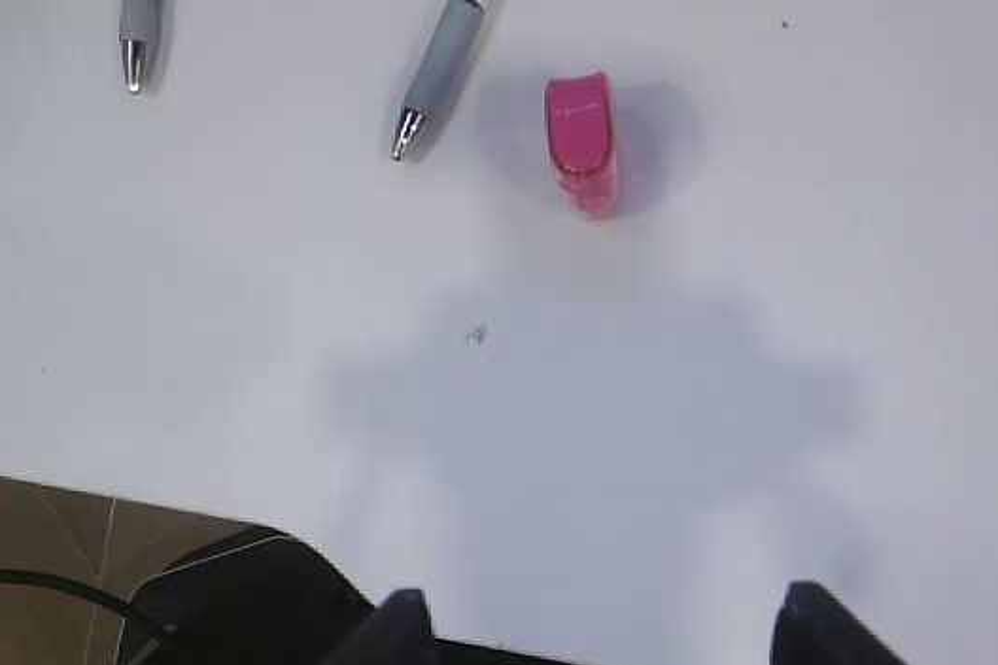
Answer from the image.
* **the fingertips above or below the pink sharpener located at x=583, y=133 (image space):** Below
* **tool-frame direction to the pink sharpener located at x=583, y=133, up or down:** Up
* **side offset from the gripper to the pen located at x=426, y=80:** Left by 2.0 in
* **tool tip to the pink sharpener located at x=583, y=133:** 7.0 in
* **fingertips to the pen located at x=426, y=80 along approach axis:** 8.5 in
